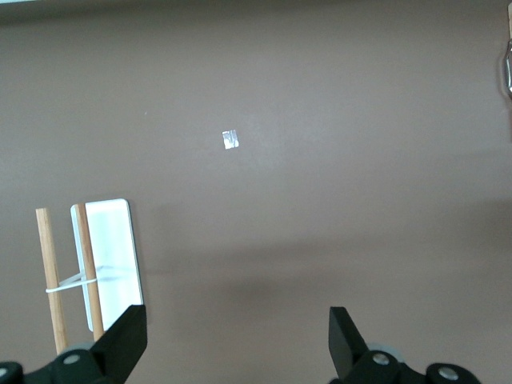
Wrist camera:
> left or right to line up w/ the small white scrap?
left
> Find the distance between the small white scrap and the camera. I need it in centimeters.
56.0 cm
